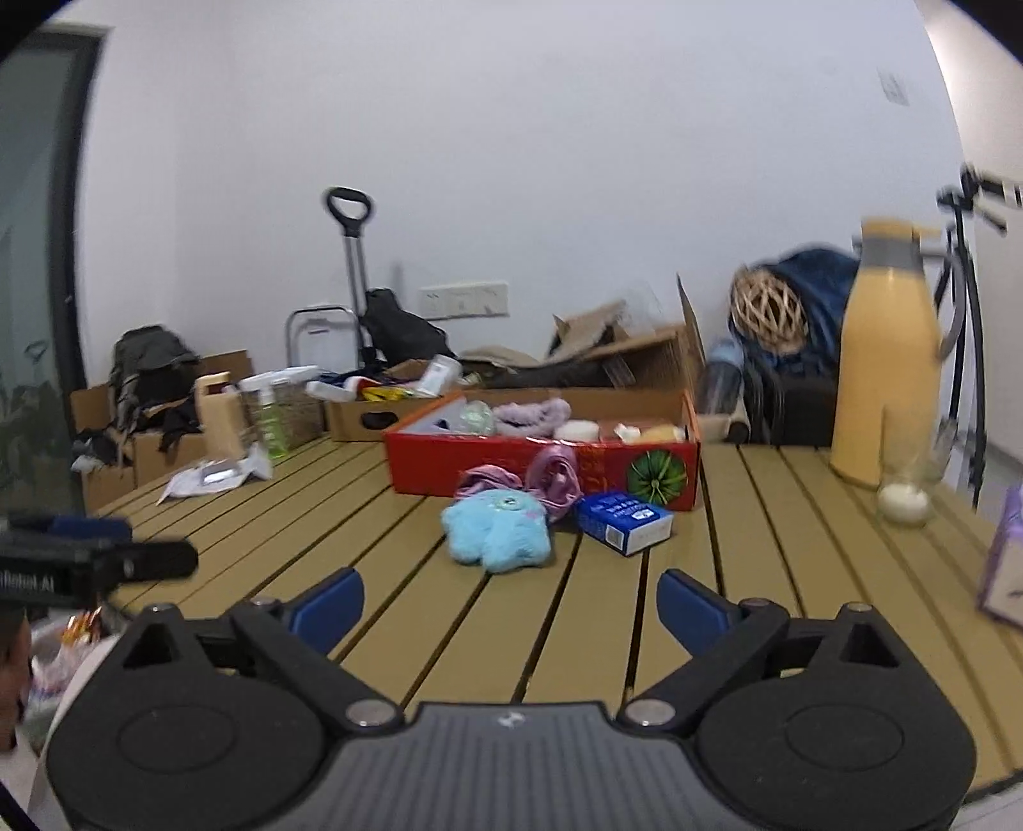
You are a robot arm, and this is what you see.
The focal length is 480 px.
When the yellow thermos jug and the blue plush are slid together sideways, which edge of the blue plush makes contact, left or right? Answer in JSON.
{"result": "right"}
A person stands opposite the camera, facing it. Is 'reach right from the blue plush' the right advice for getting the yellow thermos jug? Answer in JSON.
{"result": "no"}
